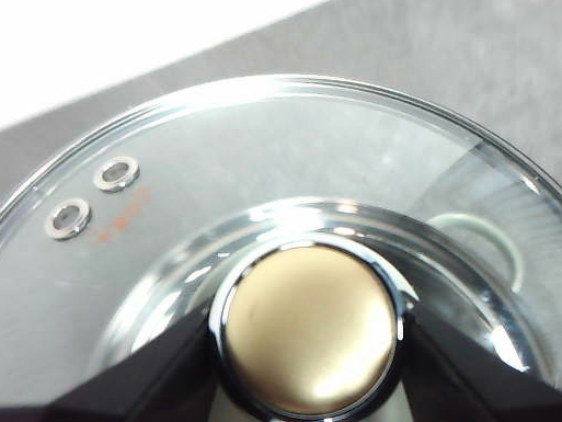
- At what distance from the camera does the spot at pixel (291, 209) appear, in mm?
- 186 millimeters
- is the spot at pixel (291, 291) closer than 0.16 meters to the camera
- yes
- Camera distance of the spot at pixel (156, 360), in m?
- 0.095 meters
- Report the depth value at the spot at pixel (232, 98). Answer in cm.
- 20.5 centimeters
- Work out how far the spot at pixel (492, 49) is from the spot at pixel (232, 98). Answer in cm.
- 53.7 centimeters
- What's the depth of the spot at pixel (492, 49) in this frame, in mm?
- 627 millimeters
